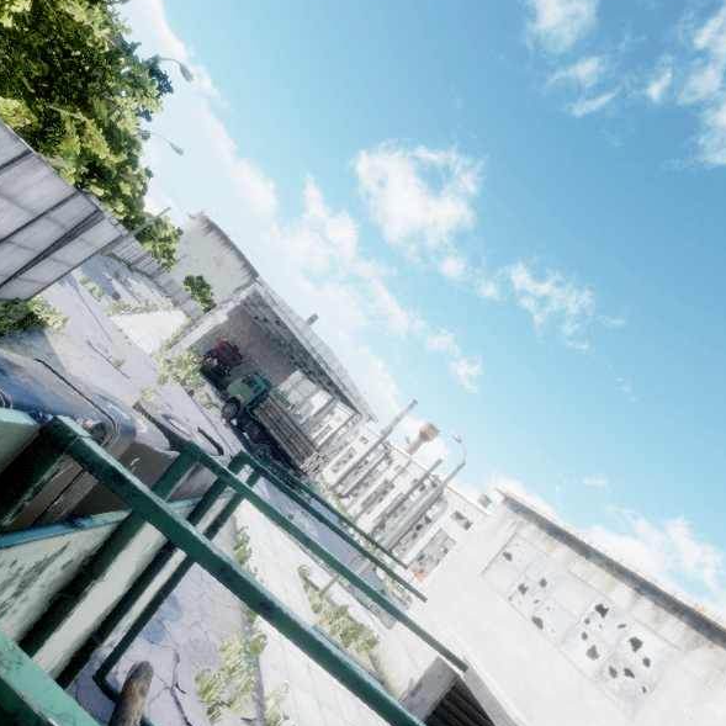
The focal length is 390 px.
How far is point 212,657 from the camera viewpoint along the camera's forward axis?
23.9ft

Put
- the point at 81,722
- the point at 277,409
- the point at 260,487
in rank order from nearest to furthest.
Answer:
the point at 81,722, the point at 260,487, the point at 277,409

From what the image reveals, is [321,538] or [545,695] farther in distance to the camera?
[321,538]

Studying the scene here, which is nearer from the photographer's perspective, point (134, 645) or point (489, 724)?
point (134, 645)

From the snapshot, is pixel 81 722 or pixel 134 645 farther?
pixel 134 645

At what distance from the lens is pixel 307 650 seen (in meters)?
1.48

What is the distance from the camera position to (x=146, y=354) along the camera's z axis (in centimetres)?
2277

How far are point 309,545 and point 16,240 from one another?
1085cm

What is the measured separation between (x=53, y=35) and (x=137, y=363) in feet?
46.0

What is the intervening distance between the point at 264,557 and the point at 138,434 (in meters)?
11.6

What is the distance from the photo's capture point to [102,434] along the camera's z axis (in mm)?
2382

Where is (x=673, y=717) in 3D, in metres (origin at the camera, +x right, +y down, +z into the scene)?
(7.07, 8.06, 9.04)

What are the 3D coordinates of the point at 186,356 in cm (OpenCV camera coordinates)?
(-1580, -58, 3560)

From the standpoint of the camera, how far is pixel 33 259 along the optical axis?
35.6 ft

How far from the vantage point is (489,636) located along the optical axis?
12.7m

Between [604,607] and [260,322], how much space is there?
4030cm

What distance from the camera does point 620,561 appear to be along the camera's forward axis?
11.7 m

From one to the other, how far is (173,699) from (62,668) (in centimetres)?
285

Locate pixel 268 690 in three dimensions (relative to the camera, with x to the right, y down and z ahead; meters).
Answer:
(-1.83, 6.33, 7.79)

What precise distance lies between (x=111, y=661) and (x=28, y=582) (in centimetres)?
400

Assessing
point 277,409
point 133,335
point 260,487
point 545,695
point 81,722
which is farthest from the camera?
point 277,409

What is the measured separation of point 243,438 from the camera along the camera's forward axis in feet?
93.7

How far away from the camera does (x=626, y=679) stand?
2105 centimetres
